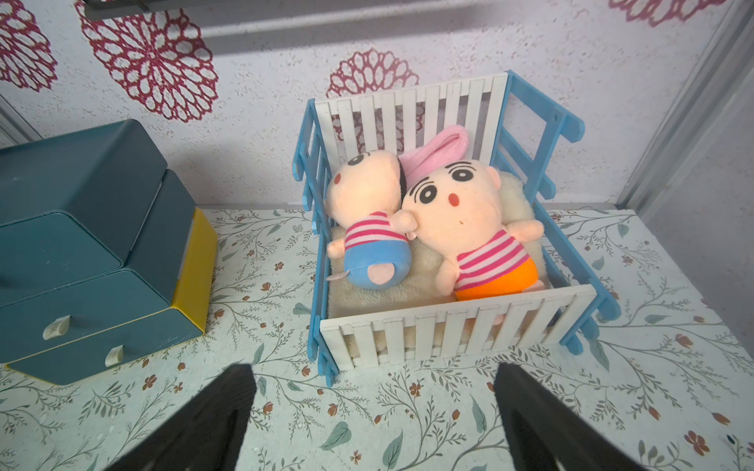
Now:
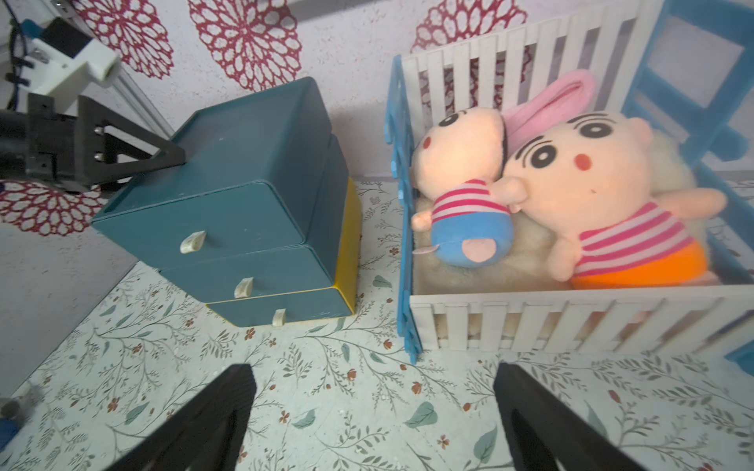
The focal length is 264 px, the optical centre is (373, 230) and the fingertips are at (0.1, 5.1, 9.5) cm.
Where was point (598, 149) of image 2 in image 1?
[463, 190]
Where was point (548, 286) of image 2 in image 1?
[437, 300]
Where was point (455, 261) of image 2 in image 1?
[364, 284]
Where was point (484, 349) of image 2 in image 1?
[393, 363]
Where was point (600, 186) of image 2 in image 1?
[466, 219]
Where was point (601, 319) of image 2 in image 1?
[474, 324]
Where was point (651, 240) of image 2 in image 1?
[502, 259]
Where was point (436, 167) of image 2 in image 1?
[346, 200]
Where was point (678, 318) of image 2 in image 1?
[522, 317]
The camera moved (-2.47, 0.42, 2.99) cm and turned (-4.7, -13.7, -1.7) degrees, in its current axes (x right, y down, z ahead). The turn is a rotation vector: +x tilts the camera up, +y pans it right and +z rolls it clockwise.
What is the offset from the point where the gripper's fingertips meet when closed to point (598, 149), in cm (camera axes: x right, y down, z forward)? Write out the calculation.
Match in image 1: (463, 190)
Lens distortion: small
With the camera's turn undone = (463, 190) rotated by (4.7, 13.7, 1.7) degrees = (545, 165)
Disparity in x = 545 - 598 = -53 px
Pixels from centre = 545 - 373 = 172 px
Depth = (focal length * move right - pixels from centre * move ahead) / disparity = (264 * (-2.47) - 172 * 2.99) / (-53) = (-652.08 - 514.28) / (-53) = -1166.36 / (-53) = 22.0 cm
Right of the camera ~ 18.8 cm
Down from the camera ~ -6.4 cm
From the fingertips = (right, down, depth) - fingertips = (18.8, -6.4, 22.0) - (0.1, 5.1, 9.5) = (18.7, -11.5, 12.5) cm
Between the fingers? no
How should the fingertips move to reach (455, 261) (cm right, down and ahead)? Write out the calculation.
Match in image 1: (364, 284)
Lens distortion: small
With the camera's turn undone = (364, 284) rotated by (4.7, 13.7, 1.7) degrees = (426, 263)
Disparity in x = 426 - 455 = -29 px
Pixels from centre = 426 - 373 = 53 px
Depth = (focal length * move right - pixels from centre * move ahead) / disparity = (264 * (-2.47) - 53 * 2.99) / (-29) = (-652.08 - 158.47) / (-29) = -810.55 / (-29) = 27.9 cm
Right of the camera ~ 8.7 cm
Down from the camera ~ 3.0 cm
From the fingertips = (right, down, depth) - fingertips = (8.7, 3.0, 27.9) - (0.1, 5.1, 9.5) = (8.6, -2.1, 18.4) cm
Between the fingers? no
